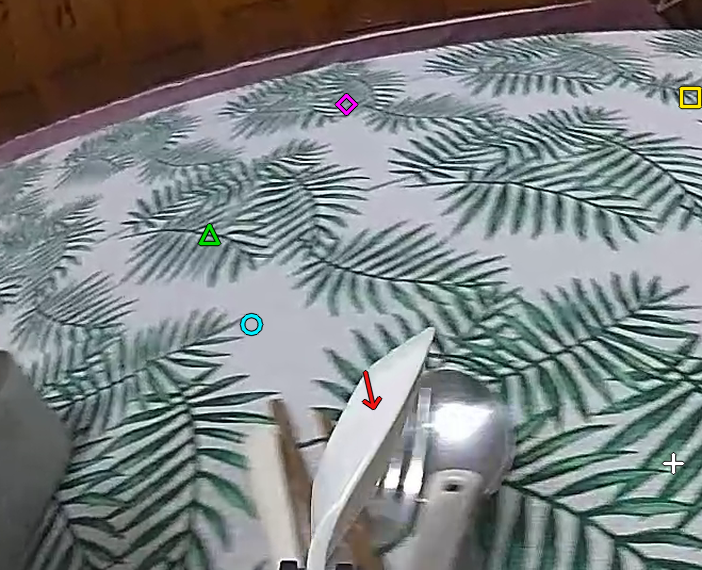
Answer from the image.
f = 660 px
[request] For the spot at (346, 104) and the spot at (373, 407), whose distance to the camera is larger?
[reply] the spot at (346, 104)
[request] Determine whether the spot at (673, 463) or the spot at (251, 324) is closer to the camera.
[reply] the spot at (673, 463)
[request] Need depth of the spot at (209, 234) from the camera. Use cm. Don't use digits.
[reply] forty-two centimetres
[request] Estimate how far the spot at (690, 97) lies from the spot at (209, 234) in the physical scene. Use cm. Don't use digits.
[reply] thirty-five centimetres
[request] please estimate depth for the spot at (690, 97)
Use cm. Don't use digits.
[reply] forty-two centimetres
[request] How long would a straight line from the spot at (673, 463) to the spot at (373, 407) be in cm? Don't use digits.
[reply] thirteen centimetres
